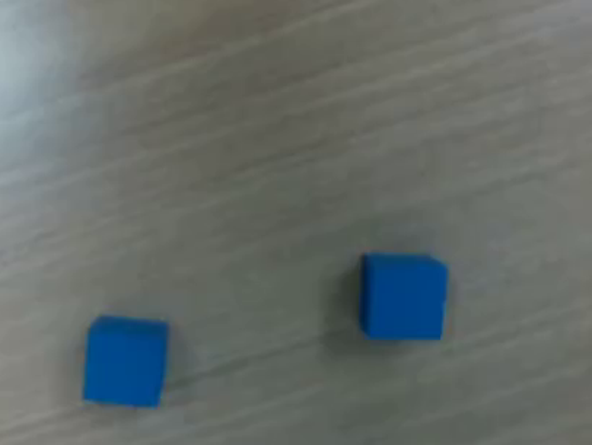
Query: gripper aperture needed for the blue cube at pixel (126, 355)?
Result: About 2.7 cm across.
